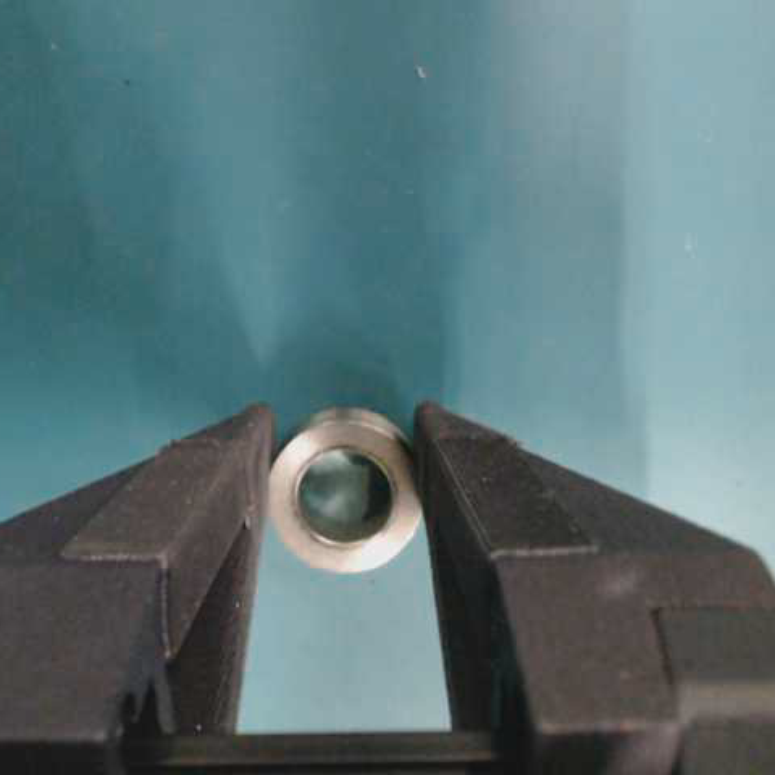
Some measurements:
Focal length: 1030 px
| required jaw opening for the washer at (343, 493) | 22 mm |
